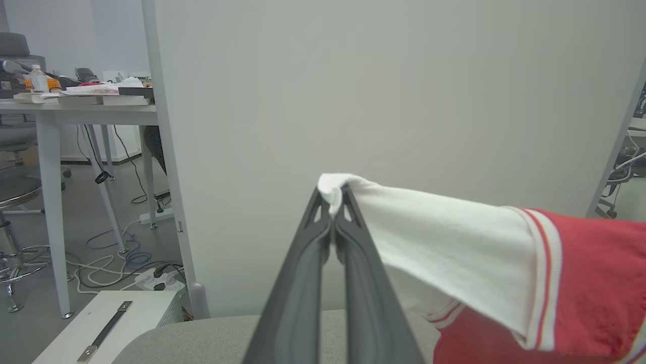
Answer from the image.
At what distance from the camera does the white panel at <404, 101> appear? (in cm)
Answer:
58.1 centimetres
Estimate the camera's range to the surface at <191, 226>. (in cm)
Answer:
68.0 centimetres
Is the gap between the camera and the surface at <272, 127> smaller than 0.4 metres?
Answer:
no
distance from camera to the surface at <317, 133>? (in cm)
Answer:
60.1 centimetres
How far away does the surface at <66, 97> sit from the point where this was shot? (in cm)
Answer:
61.3 centimetres
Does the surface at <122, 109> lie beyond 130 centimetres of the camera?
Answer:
no
